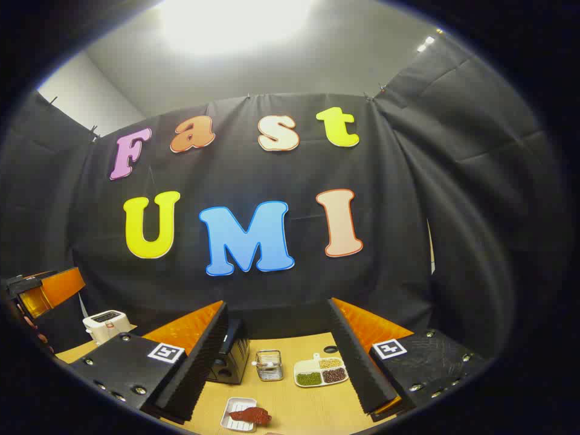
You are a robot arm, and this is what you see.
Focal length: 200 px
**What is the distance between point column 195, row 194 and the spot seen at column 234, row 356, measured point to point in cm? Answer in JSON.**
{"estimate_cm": 68.2}

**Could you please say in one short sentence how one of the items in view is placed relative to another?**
The wire basket is next to the divided white tray.

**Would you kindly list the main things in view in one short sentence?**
There are colourful letters, a black curtain, a table, a wire basket, a divided white tray, a small white dish with a reddish-brown item, a black box-like object and a white appliance-like object.

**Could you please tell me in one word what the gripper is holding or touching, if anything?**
Nothing

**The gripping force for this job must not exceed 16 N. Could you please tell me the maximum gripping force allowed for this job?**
The maximum gripping force allowed is 16 N.

